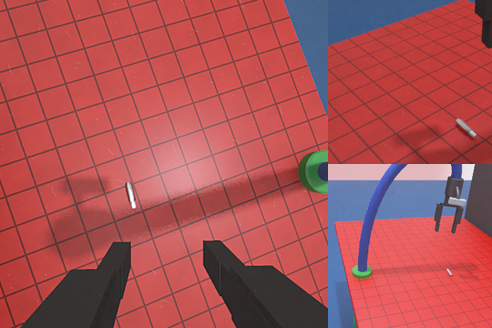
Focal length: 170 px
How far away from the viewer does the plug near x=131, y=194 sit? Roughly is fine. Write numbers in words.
thirty-two centimetres
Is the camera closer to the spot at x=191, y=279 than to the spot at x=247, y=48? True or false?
true
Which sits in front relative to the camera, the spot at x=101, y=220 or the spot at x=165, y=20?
the spot at x=101, y=220
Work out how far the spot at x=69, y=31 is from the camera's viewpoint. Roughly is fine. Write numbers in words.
thirty-five centimetres
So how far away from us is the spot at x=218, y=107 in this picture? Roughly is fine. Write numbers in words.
thirty-seven centimetres
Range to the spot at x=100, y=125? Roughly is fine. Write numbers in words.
thirty-four centimetres
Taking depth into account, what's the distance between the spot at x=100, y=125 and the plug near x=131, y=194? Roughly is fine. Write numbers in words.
fifteen centimetres
